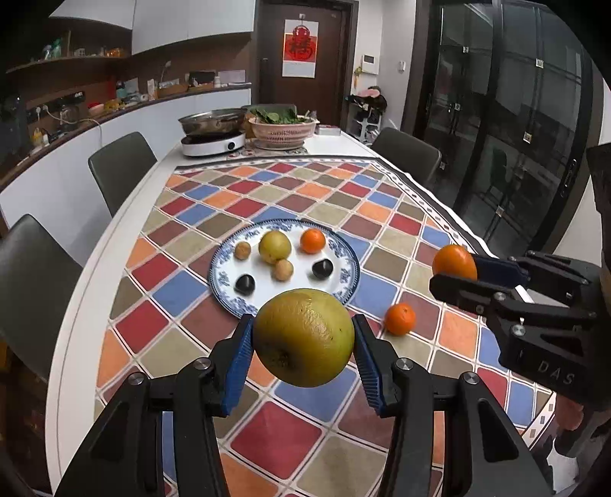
Operator: i need the depth for the spot at <431, 113>
Use millimetres.
Robot: 1449 millimeters
Operator: i need the depth for the spot at <263, 279>
Use millimetres.
Robot: 332 millimeters
Operator: i need the depth for the spot at <144, 198>
Use millimetres.
Robot: 512 millimeters
